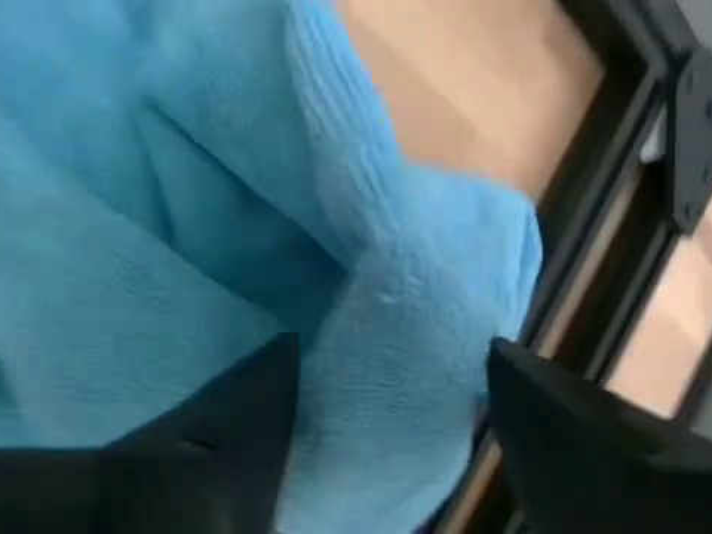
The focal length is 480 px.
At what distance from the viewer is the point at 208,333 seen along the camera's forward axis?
0.100 meters

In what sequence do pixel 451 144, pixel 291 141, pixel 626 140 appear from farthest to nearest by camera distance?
1. pixel 626 140
2. pixel 451 144
3. pixel 291 141

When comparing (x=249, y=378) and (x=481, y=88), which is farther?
(x=481, y=88)

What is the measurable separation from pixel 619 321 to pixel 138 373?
18.3 cm

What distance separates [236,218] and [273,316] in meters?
0.023

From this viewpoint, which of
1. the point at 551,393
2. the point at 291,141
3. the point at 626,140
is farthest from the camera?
the point at 626,140

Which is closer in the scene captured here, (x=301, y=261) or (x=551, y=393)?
(x=551, y=393)

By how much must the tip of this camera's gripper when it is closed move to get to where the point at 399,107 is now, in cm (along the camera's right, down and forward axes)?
(0.4, -6.9, 4.0)

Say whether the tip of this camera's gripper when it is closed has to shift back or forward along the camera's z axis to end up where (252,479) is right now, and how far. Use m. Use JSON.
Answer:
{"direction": "back", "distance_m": 0.039}

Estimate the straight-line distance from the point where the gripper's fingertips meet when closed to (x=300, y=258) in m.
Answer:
0.031

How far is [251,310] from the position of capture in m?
0.105

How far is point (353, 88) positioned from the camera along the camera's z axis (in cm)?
9.4

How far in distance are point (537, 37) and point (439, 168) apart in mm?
61

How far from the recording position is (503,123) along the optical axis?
170 mm

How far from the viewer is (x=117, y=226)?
0.306ft

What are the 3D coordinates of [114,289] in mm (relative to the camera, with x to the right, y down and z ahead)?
(-47, 4, 93)

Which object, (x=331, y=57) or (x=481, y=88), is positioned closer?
(x=331, y=57)

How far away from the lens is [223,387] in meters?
0.075

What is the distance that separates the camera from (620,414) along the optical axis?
2.74 inches

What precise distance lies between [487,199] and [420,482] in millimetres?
65

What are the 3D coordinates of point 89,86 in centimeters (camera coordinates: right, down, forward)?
(-5.3, -3.6, 9.4)

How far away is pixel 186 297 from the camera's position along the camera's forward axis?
98 mm

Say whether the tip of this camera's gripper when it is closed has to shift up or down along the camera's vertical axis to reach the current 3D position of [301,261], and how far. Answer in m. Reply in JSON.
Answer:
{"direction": "up", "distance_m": 0.020}

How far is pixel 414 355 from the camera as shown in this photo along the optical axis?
9.7 cm

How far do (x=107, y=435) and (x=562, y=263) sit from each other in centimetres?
15.7

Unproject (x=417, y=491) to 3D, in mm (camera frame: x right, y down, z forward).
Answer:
(14, 50, 106)
